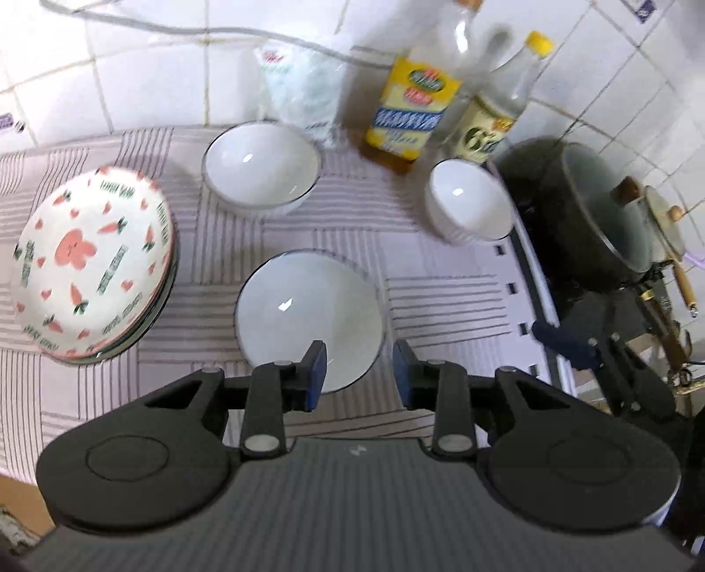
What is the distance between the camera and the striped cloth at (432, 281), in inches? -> 14.5in
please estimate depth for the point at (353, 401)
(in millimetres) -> 292mm
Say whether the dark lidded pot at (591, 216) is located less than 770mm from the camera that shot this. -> Yes
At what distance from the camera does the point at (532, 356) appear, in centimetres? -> 36.5cm
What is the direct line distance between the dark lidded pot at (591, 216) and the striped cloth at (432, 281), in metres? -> 0.288m
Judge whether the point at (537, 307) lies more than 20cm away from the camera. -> Yes
